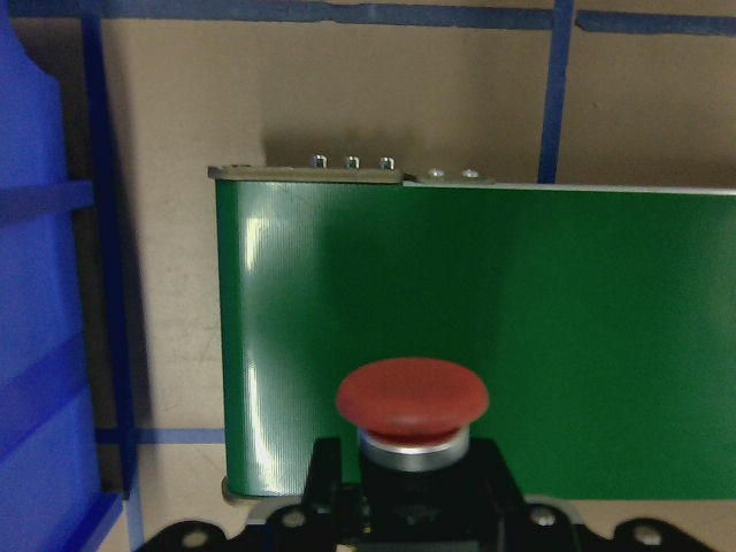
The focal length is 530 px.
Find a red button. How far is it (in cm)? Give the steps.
Position in the image: (420, 399)
Opposite edges: (337, 399), (488, 399)
Span in pixels = 488 − 337 = 151 px
True span ≈ 4.2 cm
Distance = focal length × true span ÷ span in pixels = 530 × 4.2 ÷ 151 = 14.7 cm
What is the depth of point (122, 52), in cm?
27.0
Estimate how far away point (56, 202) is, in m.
0.248
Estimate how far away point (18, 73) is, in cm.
23.2
